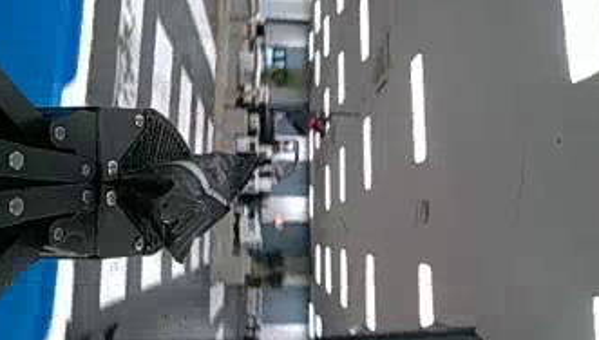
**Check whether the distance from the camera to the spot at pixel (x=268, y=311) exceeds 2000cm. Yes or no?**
No

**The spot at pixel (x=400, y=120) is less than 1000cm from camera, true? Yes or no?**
Yes

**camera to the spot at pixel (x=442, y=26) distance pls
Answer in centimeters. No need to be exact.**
403cm

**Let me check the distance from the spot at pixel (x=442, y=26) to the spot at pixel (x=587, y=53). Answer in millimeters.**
2094mm

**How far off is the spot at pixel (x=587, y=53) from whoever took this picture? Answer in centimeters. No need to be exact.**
211cm

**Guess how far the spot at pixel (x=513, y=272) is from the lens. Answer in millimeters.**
2719mm

